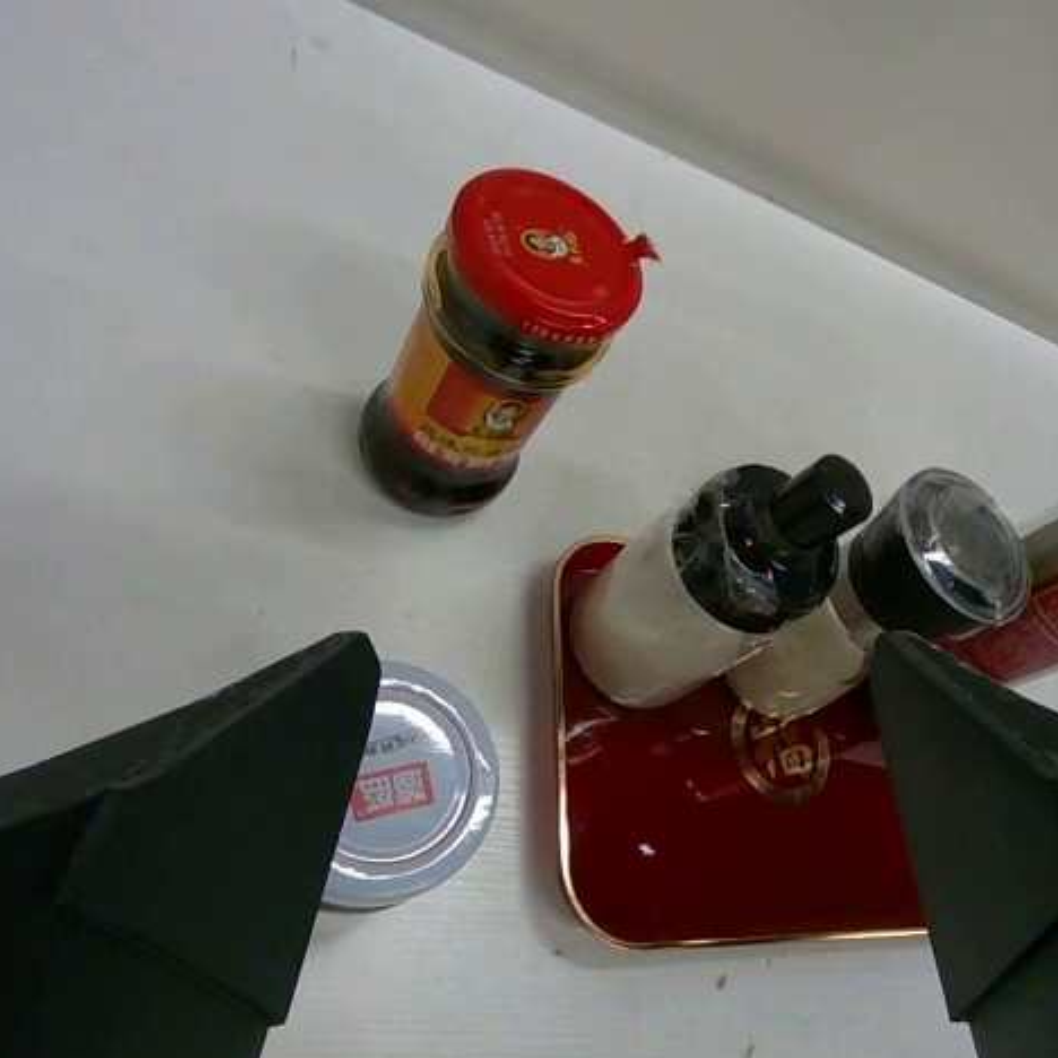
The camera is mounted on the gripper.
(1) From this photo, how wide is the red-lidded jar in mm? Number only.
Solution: 54
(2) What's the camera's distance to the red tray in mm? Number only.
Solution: 371
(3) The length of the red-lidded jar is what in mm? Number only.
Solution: 139
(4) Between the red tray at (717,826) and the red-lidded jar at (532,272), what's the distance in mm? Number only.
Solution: 234
